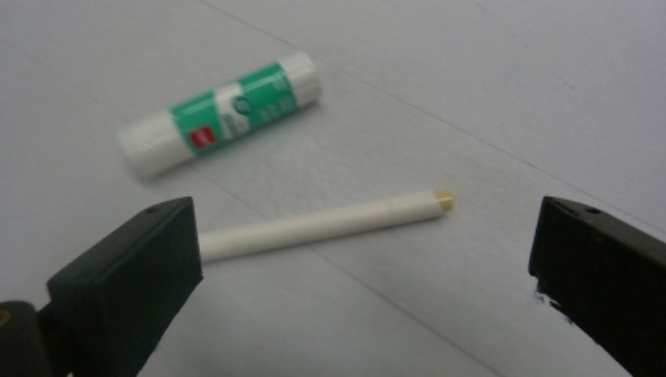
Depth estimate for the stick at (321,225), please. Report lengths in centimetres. That's 15.2 centimetres.
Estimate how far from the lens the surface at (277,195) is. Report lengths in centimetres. About 16.9 centimetres from the camera.
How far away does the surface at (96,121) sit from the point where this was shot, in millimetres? Its depth is about 190 millimetres.
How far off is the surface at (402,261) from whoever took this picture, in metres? Maybe 0.154 metres.
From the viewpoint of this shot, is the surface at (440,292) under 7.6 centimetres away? No.
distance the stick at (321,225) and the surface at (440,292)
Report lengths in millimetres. Around 60 millimetres.
